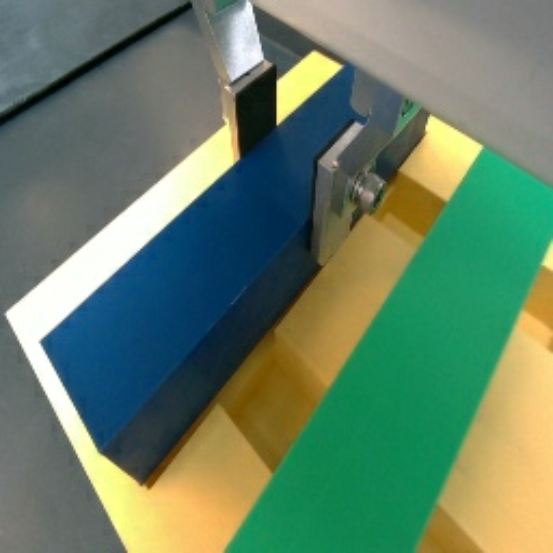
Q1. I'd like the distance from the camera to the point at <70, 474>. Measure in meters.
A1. about 0.17 meters

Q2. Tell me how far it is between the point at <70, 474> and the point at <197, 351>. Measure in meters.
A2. about 0.11 meters

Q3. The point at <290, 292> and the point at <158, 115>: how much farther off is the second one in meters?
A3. about 0.16 meters

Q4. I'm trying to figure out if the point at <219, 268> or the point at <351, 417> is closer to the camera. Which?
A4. the point at <351, 417>

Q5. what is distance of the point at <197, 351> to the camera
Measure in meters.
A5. about 0.12 meters

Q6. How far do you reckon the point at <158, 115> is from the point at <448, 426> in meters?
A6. about 0.30 meters

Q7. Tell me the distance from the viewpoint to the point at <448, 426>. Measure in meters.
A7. about 0.10 meters

